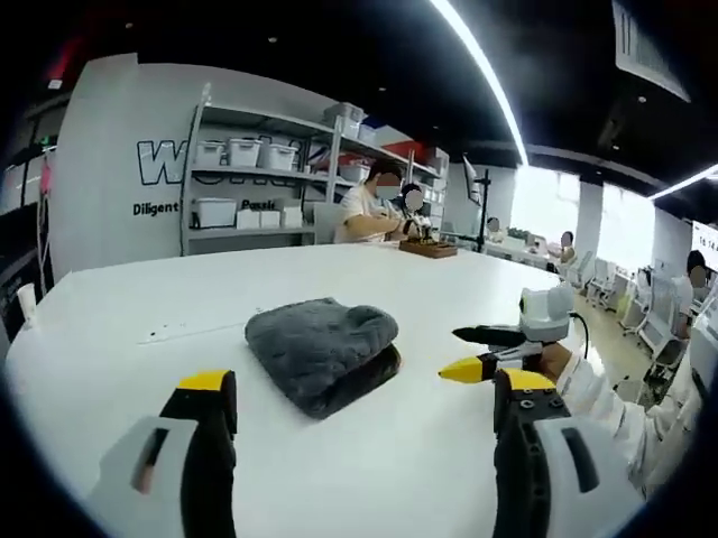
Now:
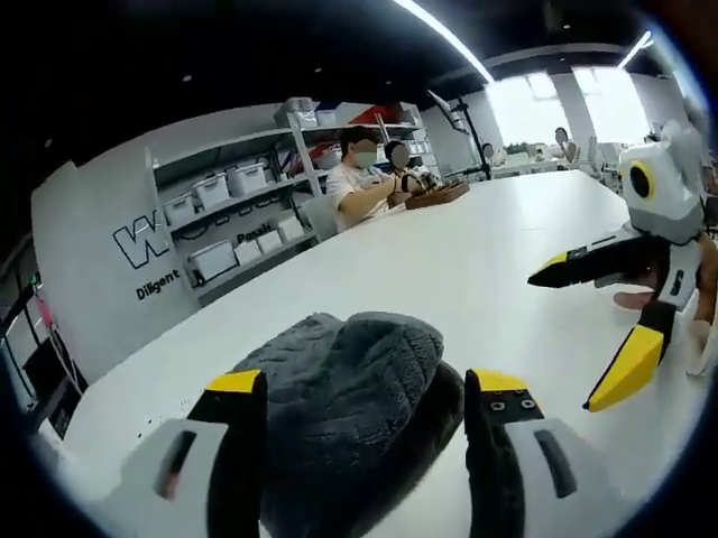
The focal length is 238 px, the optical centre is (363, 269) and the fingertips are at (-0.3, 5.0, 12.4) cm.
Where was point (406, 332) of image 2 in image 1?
[387, 320]
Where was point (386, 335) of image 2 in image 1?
[377, 318]
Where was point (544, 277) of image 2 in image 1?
[462, 333]
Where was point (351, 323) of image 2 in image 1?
[360, 307]
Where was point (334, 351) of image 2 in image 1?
[346, 318]
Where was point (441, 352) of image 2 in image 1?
[395, 337]
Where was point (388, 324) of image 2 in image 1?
[380, 314]
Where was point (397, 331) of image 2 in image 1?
[383, 318]
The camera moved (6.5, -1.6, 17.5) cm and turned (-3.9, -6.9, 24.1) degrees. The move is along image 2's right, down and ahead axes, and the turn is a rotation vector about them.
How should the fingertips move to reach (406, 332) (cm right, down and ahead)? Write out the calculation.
Same point in image 1: (387, 320)
Lens distortion: small
Corrected for the turn = (387, 320) rotated by (3.9, 6.9, -24.1) degrees = (431, 284)
Shift in y = 284 - 332 = -48 px
Pixels from centre = 284 - 269 = 15 px
Depth = (focal length * move down - pixels from centre * move ahead) / shift = (238 * (-1.6) - 15 * 17.5) / (-48) = (-380.8 - 262.5) / (-48) = -643.3 / (-48) = 13.4 cm
Right of the camera ≈ 2.5 cm
Down from the camera ≈ 3.7 cm
Offset = (right, down, depth) - fingertips = (2.5, 3.7, 13.4) - (-0.3, 5.0, 12.4) = (2.8, -1.3, 1.0) cm
Between the fingers? maybe
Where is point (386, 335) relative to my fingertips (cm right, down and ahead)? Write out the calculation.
Same point in image 1: (377, 318)
Lens distortion: small
Corrected for the turn = (377, 318) rotated by (3.9, 6.9, -24.1) degrees = (421, 287)
Shift in y = 287 - 335 = -48 px
Pixels from centre = 287 - 269 = 18 px
Depth = (focal length * move down - pixels from centre * move ahead) / shift = (238 * (-1.6) - 18 * 17.5) / (-48) = (-380.8 - 315) / (-48) = -695.8 / (-48) = 14.5 cm
Right of the camera ≈ 1.5 cm
Down from the camera ≈ 4.2 cm
Offset = (right, down, depth) - fingertips = (1.5, 4.2, 14.5) - (-0.3, 5.0, 12.4) = (1.8, -0.8, 2.1) cm
Between the fingers? no
